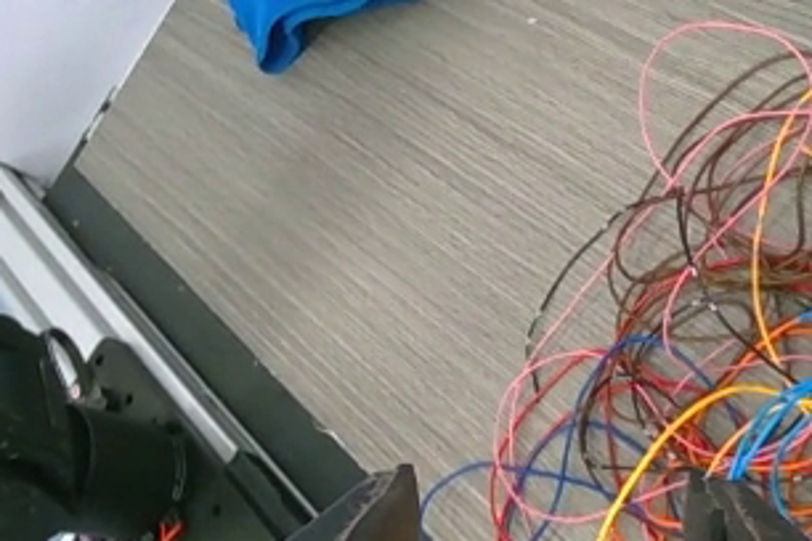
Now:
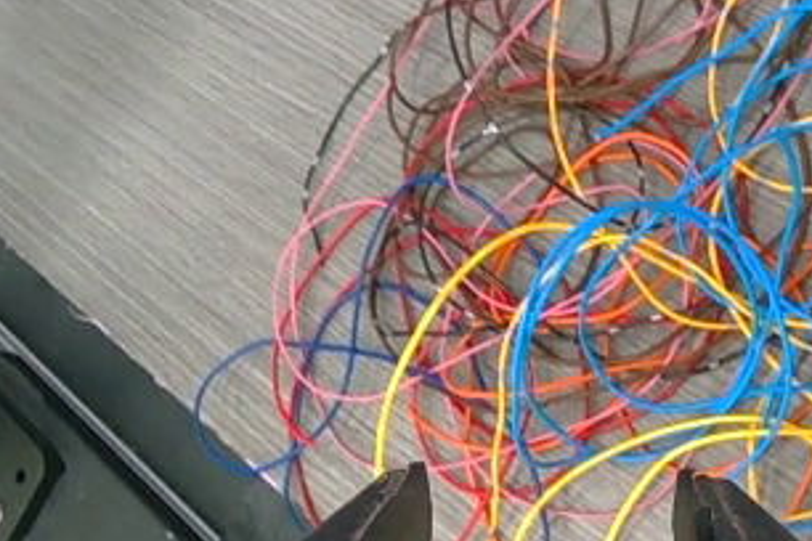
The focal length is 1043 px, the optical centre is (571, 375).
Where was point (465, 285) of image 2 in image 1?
[671, 433]
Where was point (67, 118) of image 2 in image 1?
[323, 260]
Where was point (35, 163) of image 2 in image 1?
[292, 295]
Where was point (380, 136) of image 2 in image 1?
[597, 298]
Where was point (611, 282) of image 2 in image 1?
[797, 438]
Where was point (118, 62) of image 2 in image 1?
[371, 218]
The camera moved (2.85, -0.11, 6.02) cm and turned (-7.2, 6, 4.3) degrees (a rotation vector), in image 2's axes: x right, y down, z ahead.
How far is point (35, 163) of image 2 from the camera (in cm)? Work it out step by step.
Match in image 1: (292, 295)
Lens distortion: small
With the camera's turn undone = (292, 295) rotated by (7.2, -6, -4.3) degrees = (155, 183)
Disparity in x = 155 - 35 = 120 px
Pixels from centre = 155 - 571 = -416 px
Depth = (focal length * move right - pixels from centre * move ahead) / disparity = (1043 * 2.85 - (-416) * 6.02) / 120 = (2972.55 - (-2504.32)) / 120 = 5476.87 / 120 = 45.6 cm
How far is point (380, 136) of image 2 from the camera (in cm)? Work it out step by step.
Match in image 1: (597, 298)
Lens distortion: small
With the camera's turn undone = (597, 298) rotated by (7.2, -6, -4.3) degrees = (476, 166)
Disparity in x = 476 - 380 = 96 px
Pixels from centre = 476 - 571 = -95 px
Depth = (focal length * move right - pixels from centre * move ahead) / disparity = (1043 * 2.85 - (-95) * 6.02) / 96 = (2972.55 - (-571.9)) / 96 = 3544.45 / 96 = 36.9 cm
